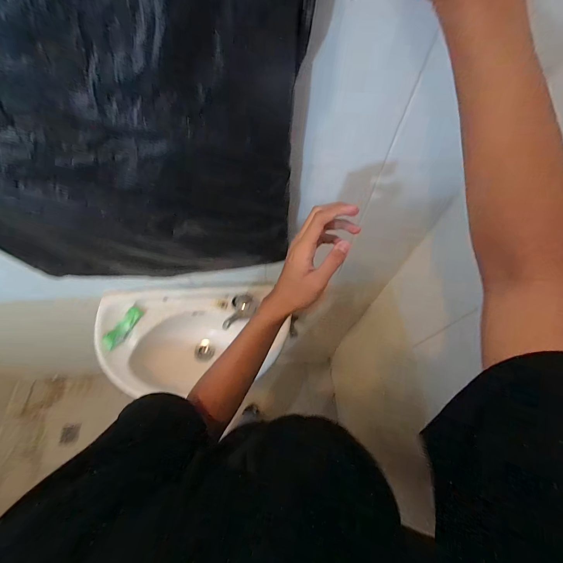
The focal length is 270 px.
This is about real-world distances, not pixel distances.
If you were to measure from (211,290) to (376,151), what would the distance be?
0.582m

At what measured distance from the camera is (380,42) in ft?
0.976

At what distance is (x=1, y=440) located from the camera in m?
1.491

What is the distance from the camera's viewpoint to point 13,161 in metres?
0.297

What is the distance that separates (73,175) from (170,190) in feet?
0.353

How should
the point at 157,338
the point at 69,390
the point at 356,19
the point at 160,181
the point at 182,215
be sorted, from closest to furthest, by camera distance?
the point at 356,19 < the point at 160,181 < the point at 182,215 < the point at 157,338 < the point at 69,390

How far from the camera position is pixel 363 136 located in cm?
39.8

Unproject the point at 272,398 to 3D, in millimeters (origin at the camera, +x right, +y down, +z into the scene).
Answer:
(-53, 682, 1575)

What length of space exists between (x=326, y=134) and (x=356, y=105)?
0.052 m

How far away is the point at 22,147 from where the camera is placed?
28.6cm

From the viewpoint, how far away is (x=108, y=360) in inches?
27.26

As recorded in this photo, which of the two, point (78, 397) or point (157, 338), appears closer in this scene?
point (157, 338)

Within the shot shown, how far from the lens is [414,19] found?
0.283 metres

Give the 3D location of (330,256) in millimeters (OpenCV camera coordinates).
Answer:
(63, -32, 345)

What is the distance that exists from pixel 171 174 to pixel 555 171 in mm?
404

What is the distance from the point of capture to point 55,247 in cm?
46.8

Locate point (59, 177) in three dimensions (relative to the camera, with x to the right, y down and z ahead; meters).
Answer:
(-0.259, -0.122, 0.314)

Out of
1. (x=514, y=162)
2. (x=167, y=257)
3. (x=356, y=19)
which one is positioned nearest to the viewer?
(x=514, y=162)

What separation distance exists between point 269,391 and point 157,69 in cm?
155.7

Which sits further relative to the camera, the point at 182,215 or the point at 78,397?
the point at 78,397

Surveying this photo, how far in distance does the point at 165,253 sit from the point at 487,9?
45.4cm

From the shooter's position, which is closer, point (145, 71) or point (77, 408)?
point (145, 71)

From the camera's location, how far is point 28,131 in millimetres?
277
